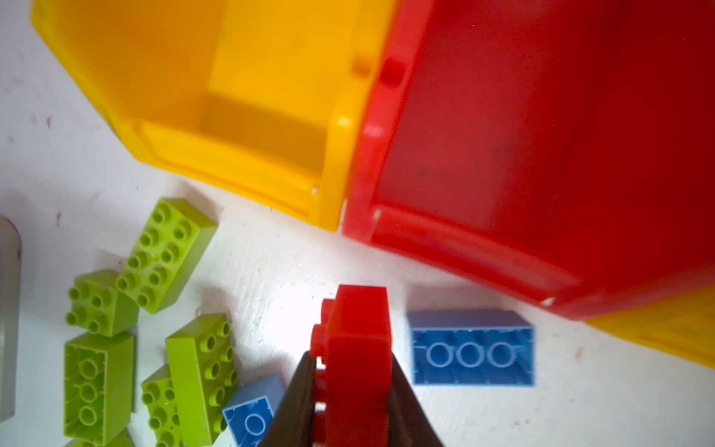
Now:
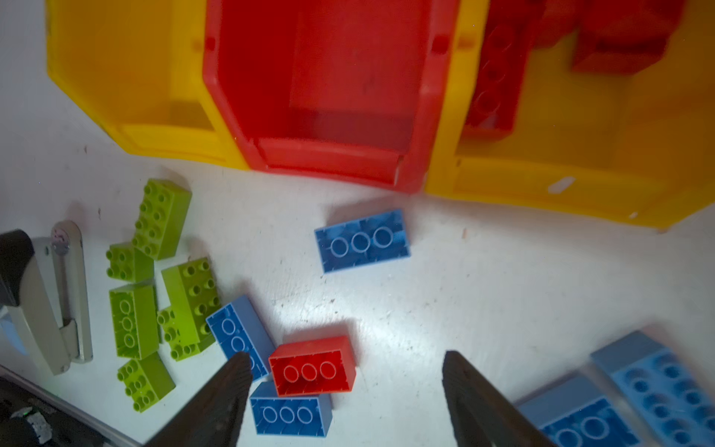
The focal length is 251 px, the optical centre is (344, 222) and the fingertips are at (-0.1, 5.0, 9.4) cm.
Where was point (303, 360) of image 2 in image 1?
out of view
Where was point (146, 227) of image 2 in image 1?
[145, 265]
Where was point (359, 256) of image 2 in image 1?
[465, 372]
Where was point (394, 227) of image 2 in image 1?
[520, 346]
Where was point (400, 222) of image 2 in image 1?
[530, 342]
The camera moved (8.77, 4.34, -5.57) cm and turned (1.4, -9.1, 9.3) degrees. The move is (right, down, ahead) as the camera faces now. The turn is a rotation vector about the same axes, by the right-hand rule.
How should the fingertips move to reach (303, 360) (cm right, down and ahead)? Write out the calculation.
In image 1: out of view, so can't triangulate
Estimated depth: about 20.1 cm
Right of the camera: about -3.2 cm
Down from the camera: about 10.4 cm
From the fingertips = (right, down, depth) - fingertips = (-3.2, 10.4, 20.1) - (-0.1, 5.0, 9.4) = (-3.1, 5.4, 10.7) cm
Would closing now pinch that exact spot? no
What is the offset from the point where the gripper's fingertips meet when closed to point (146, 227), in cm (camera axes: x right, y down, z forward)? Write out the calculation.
In image 1: (145, 265)
Lens distortion: small
With the camera's turn undone = (145, 265) rotated by (-1.4, 9.1, -9.3) degrees = (211, 292)
Shift in x = 211 - 146 = 65 px
Pixels from centre = 211 - 344 = -133 px
Depth = (focal length * move right - pixels from centre * move ahead) / shift = (251 * 8.77 - (-133) * (-5.57)) / 65 = (2201.27 - 740.81) / 65 = 1460.46 / 65 = 22.5 cm
Right of the camera: about -17.6 cm
Down from the camera: about 0.4 cm
From the fingertips = (right, down, depth) - fingertips = (-17.6, 0.4, 22.5) - (-0.1, 5.0, 9.4) = (-17.5, -4.6, 13.1) cm
Would closing now pinch that exact spot? no
